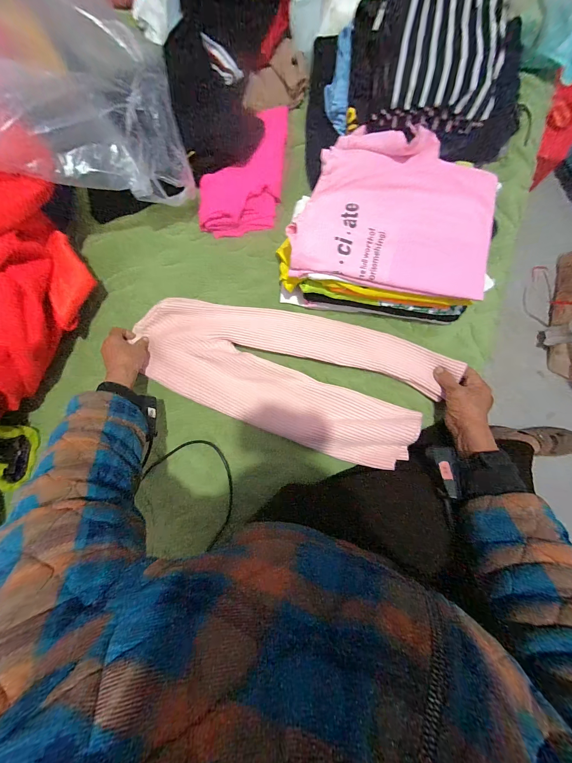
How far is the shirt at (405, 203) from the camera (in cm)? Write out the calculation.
Edge pixels: (287, 227), (493, 227)
Real size ≈ 29.8 cm
Size in pixels = 493 - 287 = 206 px
Focal length ≈ 270 px
Depth = focal length × real size / size in pixels = 270 × 29.8 / 206 = 39.1 cm
